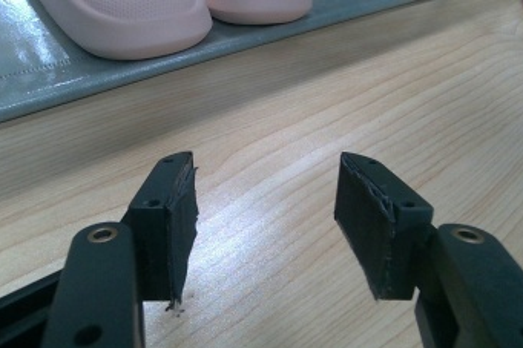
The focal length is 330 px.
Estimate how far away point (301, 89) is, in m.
0.221
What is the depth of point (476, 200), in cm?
19.6
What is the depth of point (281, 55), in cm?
23.6
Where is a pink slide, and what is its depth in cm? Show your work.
Position in the image: (126, 29)
Edges: (63, 29), (209, 29)
Span in the image = 209 - 63 = 146 px
Real span ≈ 8.3 cm
Depth = focal length × real span / span in the image = 330 × 8.3 / 146 = 18.8 cm
